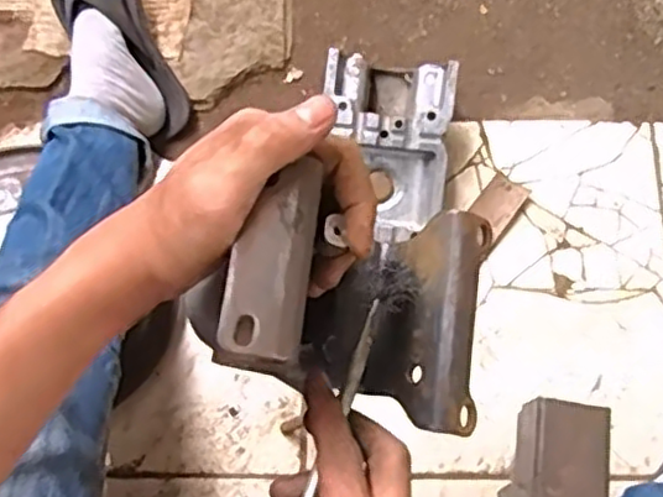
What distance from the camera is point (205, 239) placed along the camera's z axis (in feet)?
0.964

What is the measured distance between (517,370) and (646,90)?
0.380 m

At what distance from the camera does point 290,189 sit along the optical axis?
30.5 cm

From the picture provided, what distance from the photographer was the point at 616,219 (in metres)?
0.888

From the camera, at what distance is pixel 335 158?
31.9 centimetres

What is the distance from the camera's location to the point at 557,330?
0.850 metres

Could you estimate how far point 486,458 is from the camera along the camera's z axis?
805mm

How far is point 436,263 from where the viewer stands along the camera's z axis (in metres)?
0.396

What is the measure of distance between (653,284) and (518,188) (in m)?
0.181

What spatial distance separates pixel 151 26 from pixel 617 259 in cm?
60.8

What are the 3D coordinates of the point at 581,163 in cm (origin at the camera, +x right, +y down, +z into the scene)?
(29.0, -9.9, 90.4)

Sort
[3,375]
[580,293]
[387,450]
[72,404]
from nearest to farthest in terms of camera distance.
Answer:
1. [3,375]
2. [387,450]
3. [72,404]
4. [580,293]

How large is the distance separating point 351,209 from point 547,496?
0.413 m

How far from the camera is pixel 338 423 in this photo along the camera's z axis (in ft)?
1.112

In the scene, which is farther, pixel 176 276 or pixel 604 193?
pixel 604 193

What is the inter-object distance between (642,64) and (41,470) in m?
0.797

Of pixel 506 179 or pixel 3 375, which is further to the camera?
pixel 506 179

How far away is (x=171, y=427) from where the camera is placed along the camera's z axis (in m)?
0.809

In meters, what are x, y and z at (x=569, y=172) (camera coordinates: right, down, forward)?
(0.275, -0.088, 0.901)

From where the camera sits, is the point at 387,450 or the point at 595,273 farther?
the point at 595,273

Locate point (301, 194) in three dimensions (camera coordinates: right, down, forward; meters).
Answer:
(-0.012, -0.021, 0.307)

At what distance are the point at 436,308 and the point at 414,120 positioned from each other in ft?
1.610

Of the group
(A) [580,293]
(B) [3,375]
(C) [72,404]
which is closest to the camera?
(B) [3,375]
